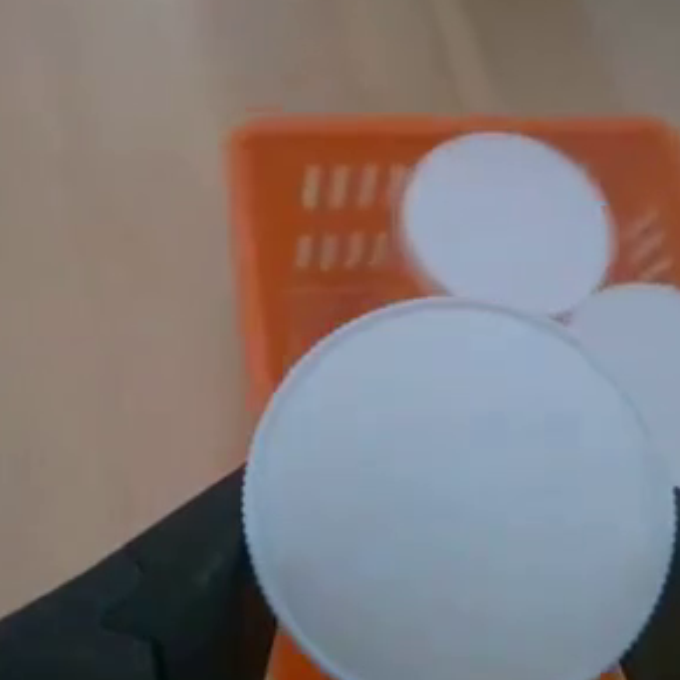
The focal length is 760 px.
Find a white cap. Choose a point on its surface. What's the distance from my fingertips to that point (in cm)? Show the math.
Where the fingertips would meet: at (430, 511), depth ≈ 10.9 cm
White cap: at (459, 491), depth ≈ 8.3 cm
Forward = object depth - fingertip depth = 8.3 - 10.9 = -2.6 cm
Right of the fingertips ≈ 0.1 cm
Down from the fingertips ≈ -0.7 cm
Distance = √(forward² + right² + down²) = √((-2.6)² + 0.1² + (-0.7)²) = 2.7 cm
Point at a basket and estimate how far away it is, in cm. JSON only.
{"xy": [318, 171], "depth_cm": 17.8}
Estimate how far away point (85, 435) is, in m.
0.191
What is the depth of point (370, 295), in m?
0.197
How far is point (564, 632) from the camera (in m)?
0.080
